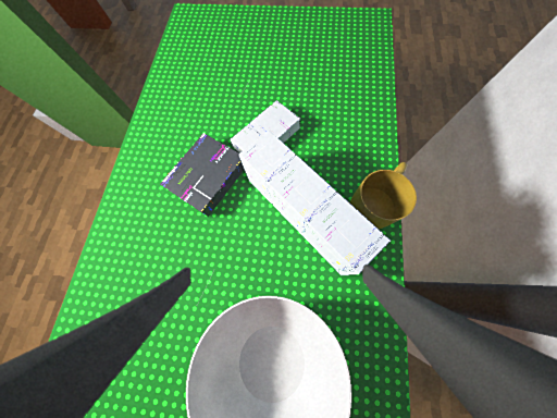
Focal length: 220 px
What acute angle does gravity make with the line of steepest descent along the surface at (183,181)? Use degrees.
about 90 deg

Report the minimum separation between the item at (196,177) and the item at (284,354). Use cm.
about 14.7 cm

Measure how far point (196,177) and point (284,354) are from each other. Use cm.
about 29.2 cm

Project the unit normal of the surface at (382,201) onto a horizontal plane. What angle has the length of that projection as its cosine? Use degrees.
about 90 deg

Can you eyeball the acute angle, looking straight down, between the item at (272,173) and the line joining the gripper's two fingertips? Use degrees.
about 48 deg

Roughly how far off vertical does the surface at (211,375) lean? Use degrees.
about 38 deg

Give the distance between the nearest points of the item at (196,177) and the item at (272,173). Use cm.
about 2.2 cm

